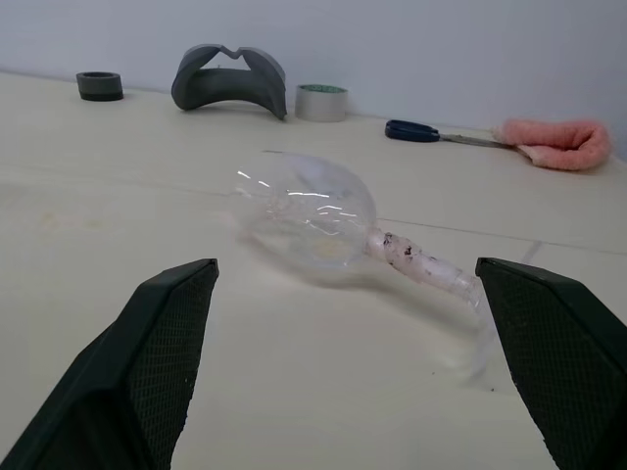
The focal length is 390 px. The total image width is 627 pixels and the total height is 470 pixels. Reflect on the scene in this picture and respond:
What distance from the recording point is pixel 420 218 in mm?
340

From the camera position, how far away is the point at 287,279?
24.7 centimetres

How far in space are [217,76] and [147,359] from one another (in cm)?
59.9

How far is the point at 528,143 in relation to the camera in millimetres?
547

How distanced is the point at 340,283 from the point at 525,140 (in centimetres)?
44.5

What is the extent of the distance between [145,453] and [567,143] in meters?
0.630

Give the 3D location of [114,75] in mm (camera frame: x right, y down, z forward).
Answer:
(-317, -257, 613)

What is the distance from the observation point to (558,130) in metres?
0.535

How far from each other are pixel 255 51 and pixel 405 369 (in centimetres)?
50.5

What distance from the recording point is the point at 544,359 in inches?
2.96

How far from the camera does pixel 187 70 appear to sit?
0.546 meters

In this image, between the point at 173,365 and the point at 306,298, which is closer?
the point at 173,365

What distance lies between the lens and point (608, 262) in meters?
0.302

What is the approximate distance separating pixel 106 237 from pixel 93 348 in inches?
9.36

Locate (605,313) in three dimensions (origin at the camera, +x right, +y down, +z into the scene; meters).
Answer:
(0.052, 0.014, 0.068)

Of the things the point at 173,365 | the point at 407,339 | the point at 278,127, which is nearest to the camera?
the point at 173,365

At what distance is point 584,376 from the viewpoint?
0.065 meters

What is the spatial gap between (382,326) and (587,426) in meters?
0.152

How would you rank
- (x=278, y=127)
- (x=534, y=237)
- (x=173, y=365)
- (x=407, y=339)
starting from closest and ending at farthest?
(x=173, y=365)
(x=407, y=339)
(x=534, y=237)
(x=278, y=127)

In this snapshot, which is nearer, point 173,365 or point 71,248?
point 173,365

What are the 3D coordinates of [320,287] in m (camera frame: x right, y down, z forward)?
(0.006, 0.032, 0.242)

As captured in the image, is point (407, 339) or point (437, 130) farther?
point (437, 130)

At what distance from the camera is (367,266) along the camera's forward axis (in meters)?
0.266
